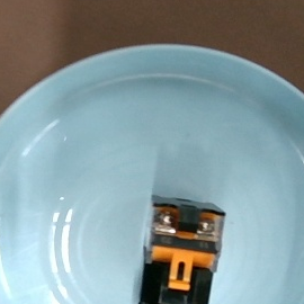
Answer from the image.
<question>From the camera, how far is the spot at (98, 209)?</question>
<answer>roughly 198 mm</answer>
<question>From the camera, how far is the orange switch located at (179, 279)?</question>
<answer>roughly 173 mm</answer>
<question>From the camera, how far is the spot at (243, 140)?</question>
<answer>roughly 196 mm</answer>
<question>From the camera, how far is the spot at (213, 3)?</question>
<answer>roughly 194 mm</answer>
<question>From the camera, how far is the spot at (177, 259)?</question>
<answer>roughly 172 mm</answer>
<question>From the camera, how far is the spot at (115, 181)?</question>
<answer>roughly 197 mm</answer>
